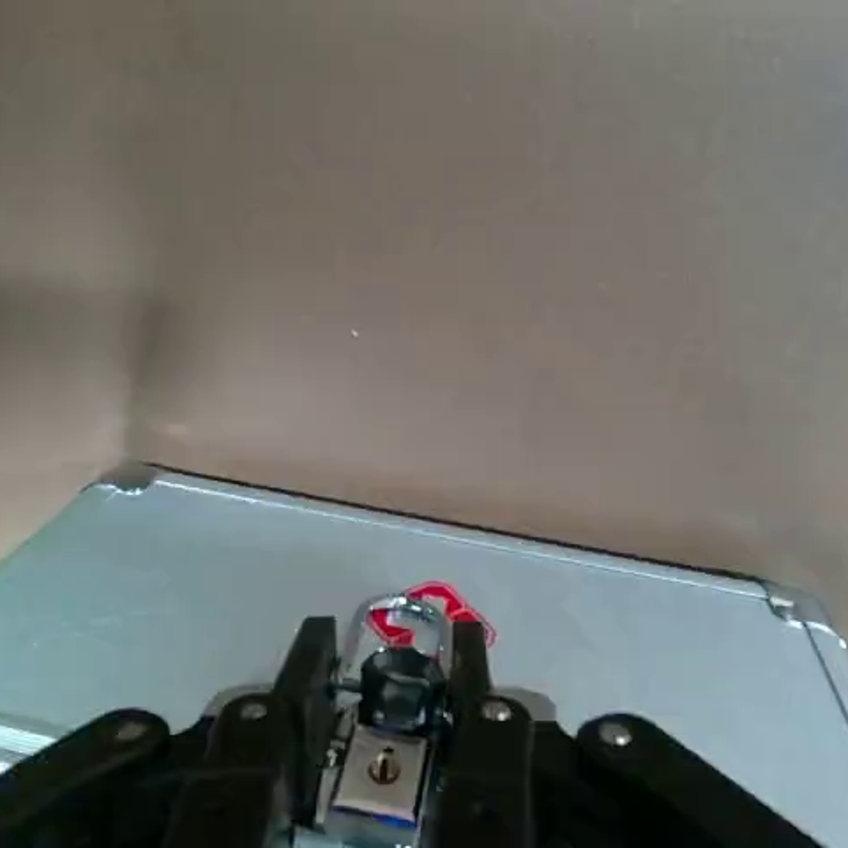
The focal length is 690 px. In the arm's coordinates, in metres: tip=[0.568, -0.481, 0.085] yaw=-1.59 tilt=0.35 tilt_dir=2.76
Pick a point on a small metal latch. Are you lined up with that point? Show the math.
Small metal latch: at (380, 778)
Going straight down, the gripper lands at: (396, 656)
Gap right in the picture ~ 0.004 m
Gap up in the picture ~ 0.003 m
Picture right, in the arm's axes = (cos(yaw), sin(yaw)) = (cos(-1.59), sin(-1.59)) = (-0.019, -1.000)
Picture up, in the arm's axes = (-sin(yaw), cos(yaw)) = (1.000, -0.019)
Move = gap right * picture right + gap up * picture up = 0.004 * (-0.019, -1.000) + 0.003 * (1.000, -0.019) = (0.003, -0.004) m
Target = tip + move = (0.568, -0.481) + (0.003, -0.004) = (0.571, -0.485) m
Length of the move = sqrt(0.003**2 + (-0.004)**2) = 0.005 m
Lined up (within 0.02 m)? 0.005 < 0.02, so yes
